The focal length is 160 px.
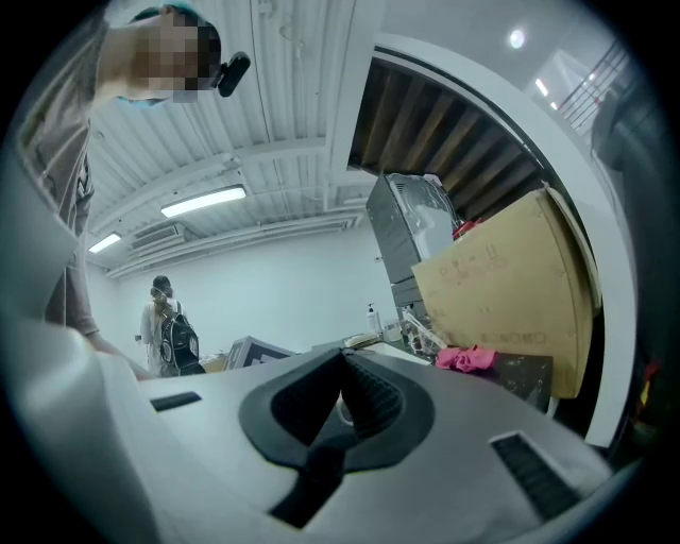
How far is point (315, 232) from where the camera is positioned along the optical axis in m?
2.898

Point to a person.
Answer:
[154, 323]

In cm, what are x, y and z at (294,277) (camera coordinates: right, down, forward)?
(-81.1, 12.8, 270.8)

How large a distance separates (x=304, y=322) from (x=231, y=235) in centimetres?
187.4

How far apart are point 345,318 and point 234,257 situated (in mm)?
2299

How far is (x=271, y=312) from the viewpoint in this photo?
8.262 feet

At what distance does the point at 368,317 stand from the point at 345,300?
1.720 metres

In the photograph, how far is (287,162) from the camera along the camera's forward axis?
5.659 feet

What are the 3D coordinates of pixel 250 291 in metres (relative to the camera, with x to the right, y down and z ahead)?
(-1.580, 0.366, 2.542)

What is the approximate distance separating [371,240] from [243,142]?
254.0cm

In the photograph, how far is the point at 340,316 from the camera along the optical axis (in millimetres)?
2654

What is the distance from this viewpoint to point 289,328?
2.500 m

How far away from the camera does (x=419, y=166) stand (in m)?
1.531

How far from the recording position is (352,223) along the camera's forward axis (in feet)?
9.755

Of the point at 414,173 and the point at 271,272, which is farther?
the point at 271,272

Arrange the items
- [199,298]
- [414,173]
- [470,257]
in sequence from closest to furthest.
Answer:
[470,257] < [414,173] < [199,298]

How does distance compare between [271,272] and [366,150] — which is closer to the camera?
[366,150]

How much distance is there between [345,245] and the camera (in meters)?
2.982
